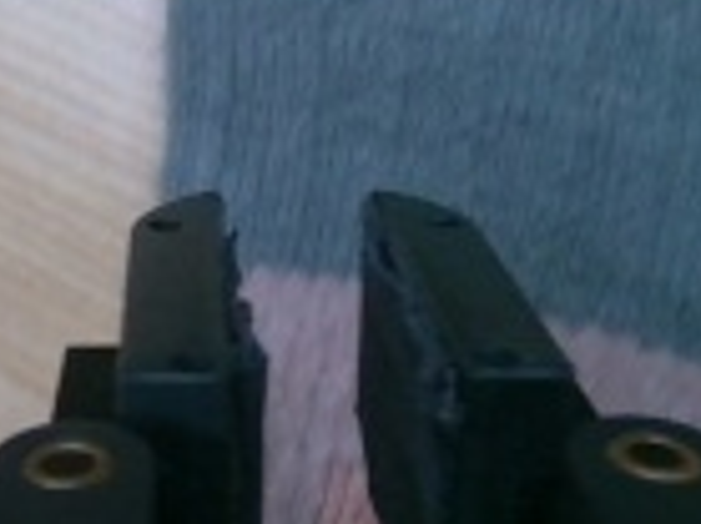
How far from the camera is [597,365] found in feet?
0.506

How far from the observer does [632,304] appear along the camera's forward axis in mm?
157

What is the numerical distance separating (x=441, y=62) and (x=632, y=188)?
1.30 inches

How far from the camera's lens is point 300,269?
0.163 meters

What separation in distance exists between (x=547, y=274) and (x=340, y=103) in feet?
0.128

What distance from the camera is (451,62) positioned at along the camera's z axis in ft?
0.550

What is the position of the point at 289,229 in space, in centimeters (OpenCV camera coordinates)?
(-0.9, -0.5, 16.3)

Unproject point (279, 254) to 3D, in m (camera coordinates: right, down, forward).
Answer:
(-0.011, -0.001, 0.163)

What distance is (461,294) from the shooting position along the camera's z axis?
0.085 metres

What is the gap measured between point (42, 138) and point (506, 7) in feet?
0.243

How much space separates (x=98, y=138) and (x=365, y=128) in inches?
1.62

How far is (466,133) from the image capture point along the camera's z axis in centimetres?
16.6

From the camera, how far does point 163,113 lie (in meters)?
0.168

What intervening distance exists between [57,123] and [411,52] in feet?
0.183

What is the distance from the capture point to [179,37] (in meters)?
0.169

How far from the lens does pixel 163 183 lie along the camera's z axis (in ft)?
0.541

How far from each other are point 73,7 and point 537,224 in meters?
0.080

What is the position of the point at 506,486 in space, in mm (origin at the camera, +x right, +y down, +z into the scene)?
(10, 15, 77)
